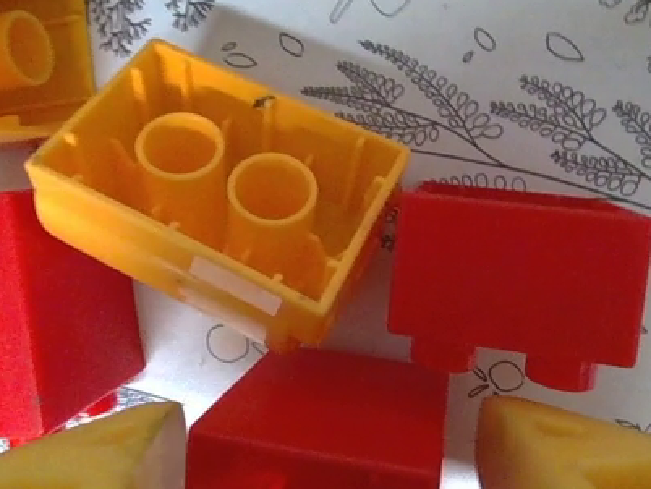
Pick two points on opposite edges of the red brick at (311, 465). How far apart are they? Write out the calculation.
Real size: about 3.2 cm
Opposite edges: (187, 460), (441, 471)
Size in pixels = sqrt((441 - 187)^2 + (471 - 460)^2) = 254 px
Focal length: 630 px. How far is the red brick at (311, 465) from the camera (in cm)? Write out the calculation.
Distance from the camera = focal length * real size / size in pixels = 630 * 3.2 / 254 = 7.9 cm
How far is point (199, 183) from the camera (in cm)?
9.2
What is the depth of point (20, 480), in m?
0.070
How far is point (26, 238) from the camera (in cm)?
9.8
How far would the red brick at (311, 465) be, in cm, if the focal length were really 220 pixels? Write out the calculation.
Distance from the camera = focal length * real size / size in pixels = 220 * 3.2 / 254 = 2.8 cm
